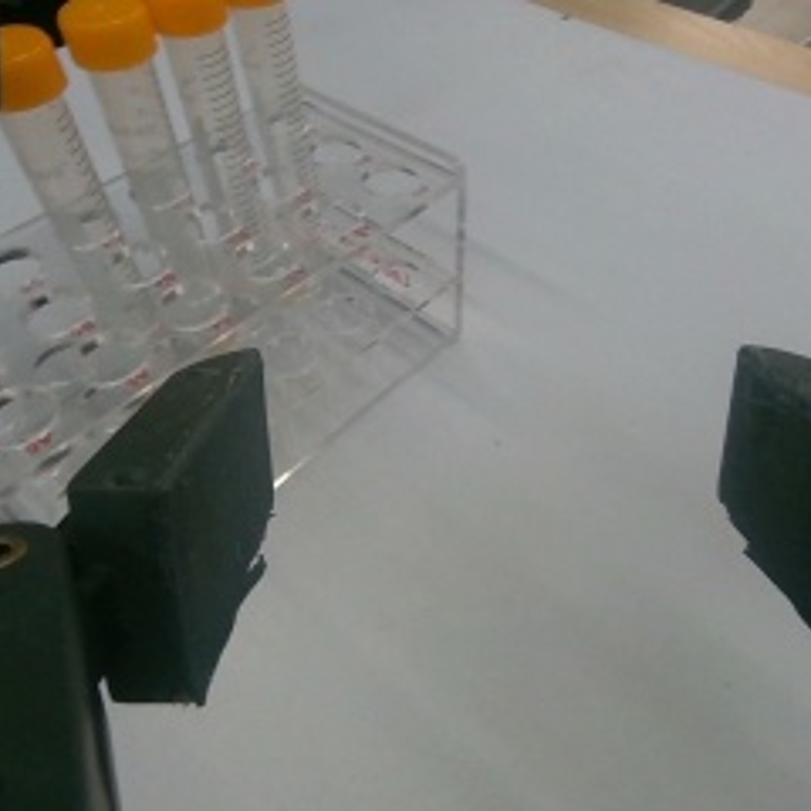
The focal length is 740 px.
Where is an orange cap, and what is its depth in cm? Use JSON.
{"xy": [116, 52], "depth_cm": 17.5}
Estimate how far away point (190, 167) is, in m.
0.227
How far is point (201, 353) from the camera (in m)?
0.177
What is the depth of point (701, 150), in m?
0.353
